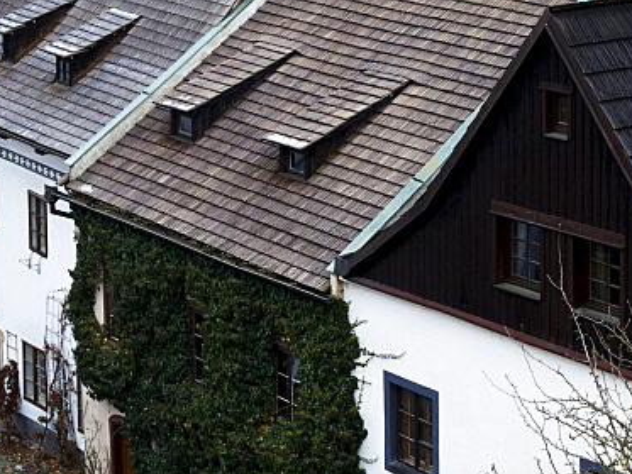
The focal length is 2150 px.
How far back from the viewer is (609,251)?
1876 cm

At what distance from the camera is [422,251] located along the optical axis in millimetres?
21049

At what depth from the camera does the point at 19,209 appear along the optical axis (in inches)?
1141

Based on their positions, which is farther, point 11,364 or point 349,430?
point 11,364

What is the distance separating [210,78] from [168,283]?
9.99ft

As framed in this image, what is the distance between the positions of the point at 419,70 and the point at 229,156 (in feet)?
8.38

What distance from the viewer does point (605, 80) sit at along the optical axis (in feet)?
60.6

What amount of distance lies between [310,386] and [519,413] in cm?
336

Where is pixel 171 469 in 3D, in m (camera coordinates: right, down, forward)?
(-1.68, 2.72, 25.06)

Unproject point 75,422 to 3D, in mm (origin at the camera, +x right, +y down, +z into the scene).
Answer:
(-3153, 2431, 28133)

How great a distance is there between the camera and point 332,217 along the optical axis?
23085 millimetres

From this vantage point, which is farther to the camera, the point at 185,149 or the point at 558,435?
the point at 185,149

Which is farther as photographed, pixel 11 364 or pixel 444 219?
pixel 11 364

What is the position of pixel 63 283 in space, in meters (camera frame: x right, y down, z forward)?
(-3.27, 0.60, 27.79)

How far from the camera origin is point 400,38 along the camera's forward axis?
2506 centimetres

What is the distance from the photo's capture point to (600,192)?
18.6 metres

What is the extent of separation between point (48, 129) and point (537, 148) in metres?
10.0

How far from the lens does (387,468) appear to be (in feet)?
72.0

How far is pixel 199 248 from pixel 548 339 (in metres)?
5.92

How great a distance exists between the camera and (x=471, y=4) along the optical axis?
2476 centimetres

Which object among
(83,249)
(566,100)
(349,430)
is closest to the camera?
(566,100)

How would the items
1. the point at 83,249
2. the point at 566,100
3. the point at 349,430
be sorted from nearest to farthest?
the point at 566,100, the point at 349,430, the point at 83,249

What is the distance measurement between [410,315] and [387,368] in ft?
2.34
